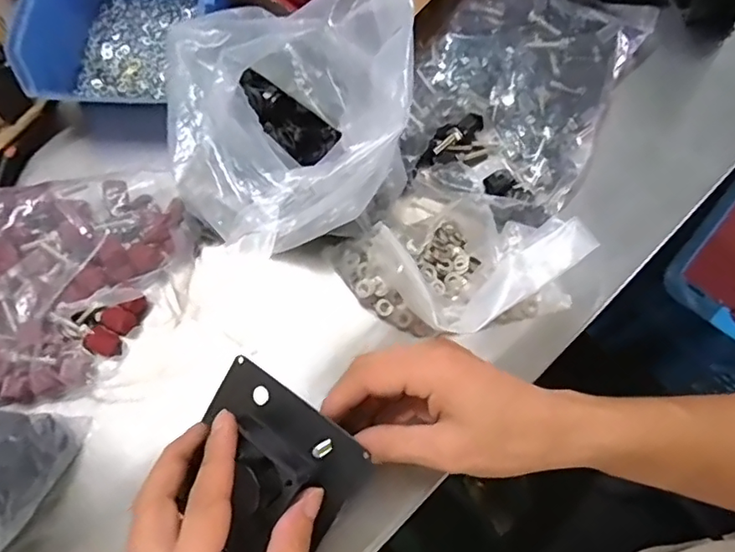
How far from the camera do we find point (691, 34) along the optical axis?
0.446m

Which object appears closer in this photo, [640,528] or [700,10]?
[700,10]

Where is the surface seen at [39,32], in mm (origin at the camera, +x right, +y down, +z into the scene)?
(-227, -167, 403)

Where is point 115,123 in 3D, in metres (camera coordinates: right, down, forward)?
(-0.197, -0.117, 0.447)

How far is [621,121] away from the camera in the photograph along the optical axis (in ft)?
1.345

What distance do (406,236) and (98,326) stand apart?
211 mm

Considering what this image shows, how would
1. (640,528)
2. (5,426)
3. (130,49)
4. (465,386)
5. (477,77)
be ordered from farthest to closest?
(640,528) > (130,49) > (477,77) > (5,426) > (465,386)

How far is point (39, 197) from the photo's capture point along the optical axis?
363 mm

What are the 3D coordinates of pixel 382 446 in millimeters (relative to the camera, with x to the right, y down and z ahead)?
(9, 94, 296)

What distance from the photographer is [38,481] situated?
0.316 metres

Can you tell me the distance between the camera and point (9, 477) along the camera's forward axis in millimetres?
303

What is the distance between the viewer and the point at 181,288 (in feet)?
1.200

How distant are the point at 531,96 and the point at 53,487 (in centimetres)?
41.4

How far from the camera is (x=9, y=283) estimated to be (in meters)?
0.355

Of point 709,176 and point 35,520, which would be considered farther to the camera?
point 709,176

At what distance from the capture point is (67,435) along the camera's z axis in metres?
0.343

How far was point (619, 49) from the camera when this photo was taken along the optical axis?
0.417 meters

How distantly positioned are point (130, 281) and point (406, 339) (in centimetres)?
18.8

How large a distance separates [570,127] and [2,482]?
424 millimetres

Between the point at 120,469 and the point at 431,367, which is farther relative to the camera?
the point at 120,469

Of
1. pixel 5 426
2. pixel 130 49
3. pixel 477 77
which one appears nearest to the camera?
pixel 5 426

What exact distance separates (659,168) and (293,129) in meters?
0.268

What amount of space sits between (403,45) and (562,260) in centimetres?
14.0
